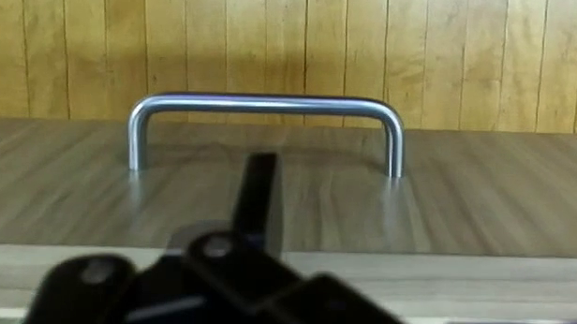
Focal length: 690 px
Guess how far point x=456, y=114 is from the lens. ~101 cm
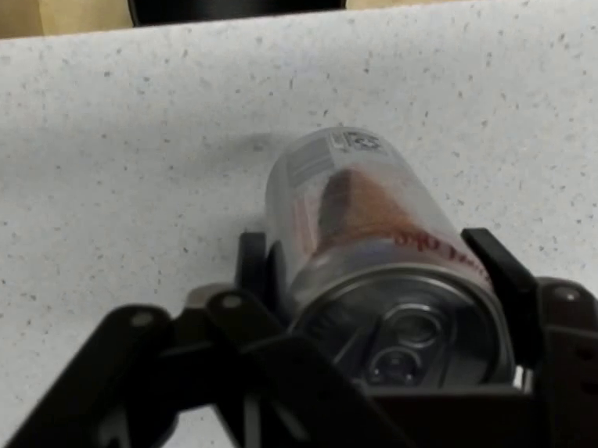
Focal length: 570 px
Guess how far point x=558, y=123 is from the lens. ~26 cm
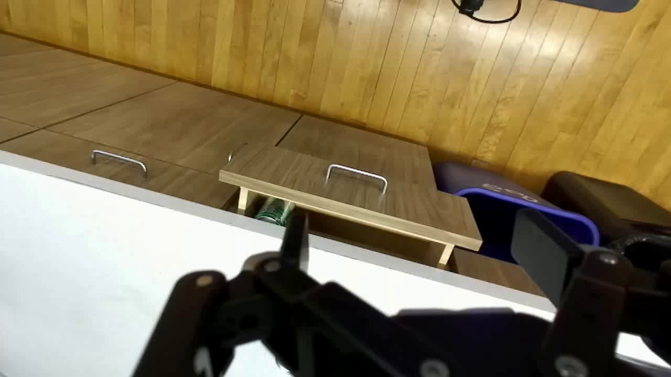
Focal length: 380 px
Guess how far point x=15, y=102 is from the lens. ~88 cm
